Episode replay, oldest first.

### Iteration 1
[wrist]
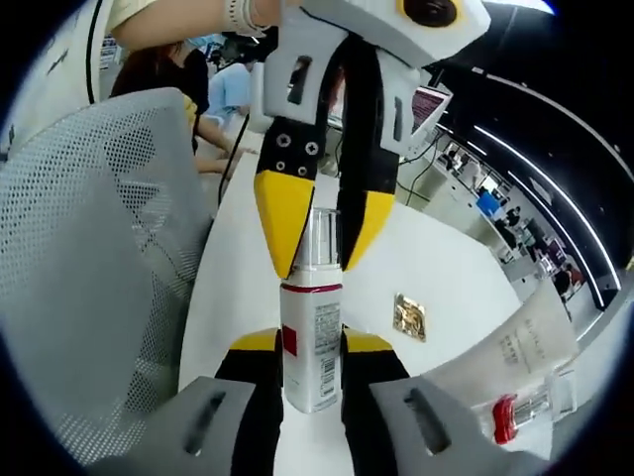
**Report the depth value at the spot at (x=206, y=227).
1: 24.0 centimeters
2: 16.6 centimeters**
1

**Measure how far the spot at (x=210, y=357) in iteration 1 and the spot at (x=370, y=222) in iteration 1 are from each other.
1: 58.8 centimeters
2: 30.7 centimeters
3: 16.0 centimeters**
3


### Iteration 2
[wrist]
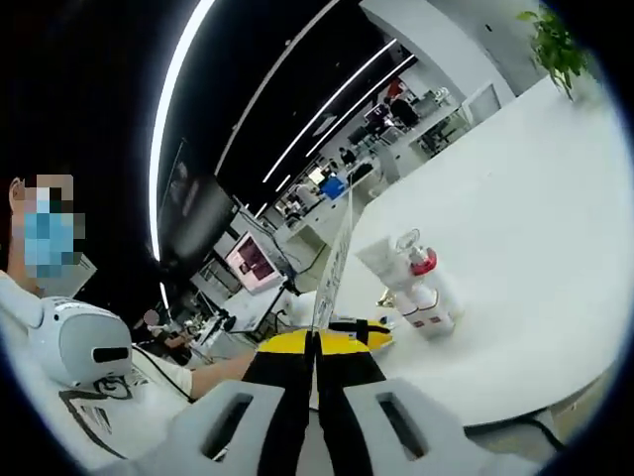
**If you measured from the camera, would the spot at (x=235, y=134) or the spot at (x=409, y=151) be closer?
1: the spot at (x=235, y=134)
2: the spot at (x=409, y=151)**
2

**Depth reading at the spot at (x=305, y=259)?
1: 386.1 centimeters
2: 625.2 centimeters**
1

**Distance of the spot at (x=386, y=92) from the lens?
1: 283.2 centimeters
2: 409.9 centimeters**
2

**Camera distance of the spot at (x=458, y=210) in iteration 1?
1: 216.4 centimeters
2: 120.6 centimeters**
1


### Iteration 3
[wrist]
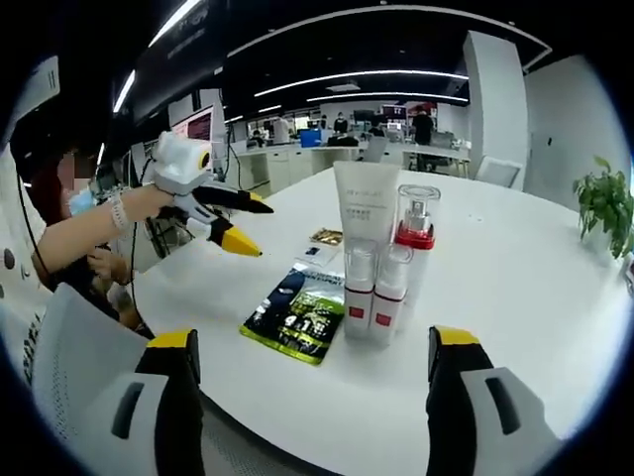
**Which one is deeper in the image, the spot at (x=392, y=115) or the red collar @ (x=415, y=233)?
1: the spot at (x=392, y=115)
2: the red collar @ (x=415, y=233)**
1

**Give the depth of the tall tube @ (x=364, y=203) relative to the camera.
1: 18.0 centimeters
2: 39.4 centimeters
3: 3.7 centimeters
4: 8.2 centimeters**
1

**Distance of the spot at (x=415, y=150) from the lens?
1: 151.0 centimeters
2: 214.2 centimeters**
2


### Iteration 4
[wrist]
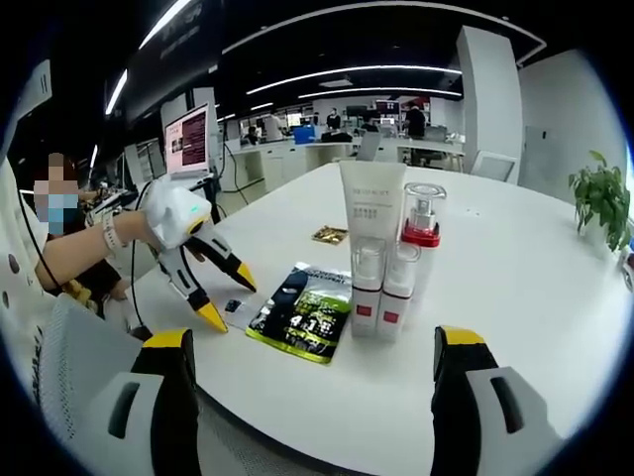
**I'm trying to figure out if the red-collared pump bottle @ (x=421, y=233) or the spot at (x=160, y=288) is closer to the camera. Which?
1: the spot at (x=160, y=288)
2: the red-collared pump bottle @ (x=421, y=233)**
2

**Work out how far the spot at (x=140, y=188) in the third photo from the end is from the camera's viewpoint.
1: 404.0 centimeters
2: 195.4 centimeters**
2

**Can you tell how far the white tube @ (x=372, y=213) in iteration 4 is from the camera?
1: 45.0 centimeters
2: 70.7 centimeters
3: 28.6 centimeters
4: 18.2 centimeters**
4

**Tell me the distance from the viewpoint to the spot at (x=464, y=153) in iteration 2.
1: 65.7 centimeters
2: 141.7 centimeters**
1

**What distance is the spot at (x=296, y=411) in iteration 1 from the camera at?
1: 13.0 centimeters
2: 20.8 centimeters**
1

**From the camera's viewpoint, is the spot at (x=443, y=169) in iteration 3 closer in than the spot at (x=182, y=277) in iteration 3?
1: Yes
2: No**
2

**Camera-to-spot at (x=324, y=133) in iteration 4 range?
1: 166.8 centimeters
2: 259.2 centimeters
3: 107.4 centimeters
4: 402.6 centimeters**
2

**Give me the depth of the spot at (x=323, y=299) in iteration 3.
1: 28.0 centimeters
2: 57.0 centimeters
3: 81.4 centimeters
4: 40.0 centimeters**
1

